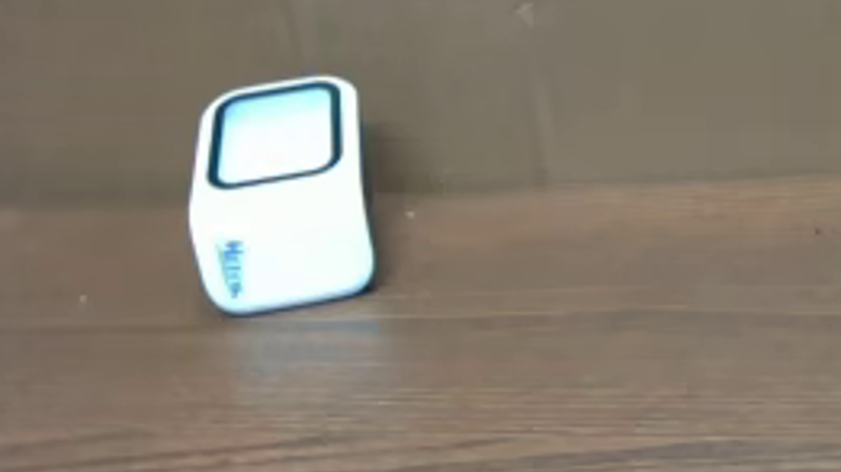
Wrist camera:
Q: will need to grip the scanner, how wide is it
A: Around 91mm
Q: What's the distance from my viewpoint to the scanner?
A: Around 538mm
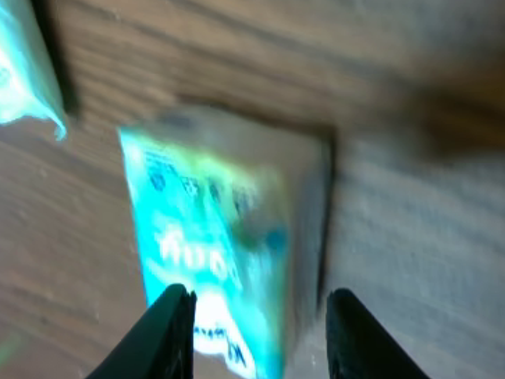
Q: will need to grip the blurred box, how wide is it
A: Around 54mm
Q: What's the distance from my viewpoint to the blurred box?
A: Around 109mm
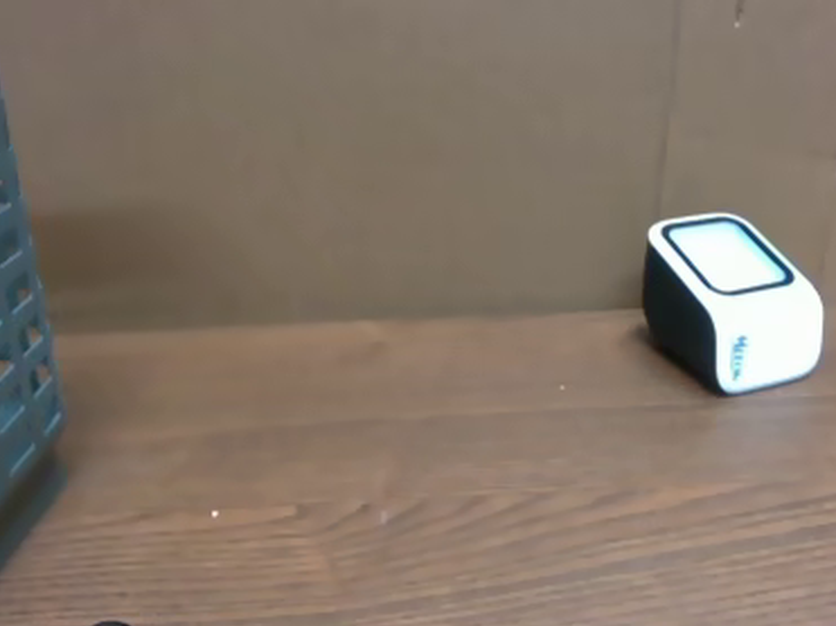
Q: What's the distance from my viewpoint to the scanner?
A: Around 479mm
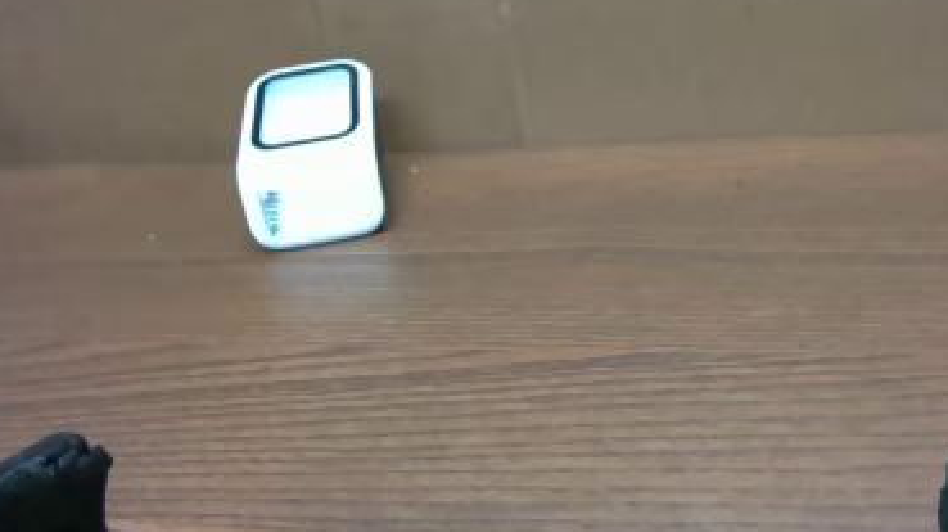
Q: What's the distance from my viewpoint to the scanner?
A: Around 536mm
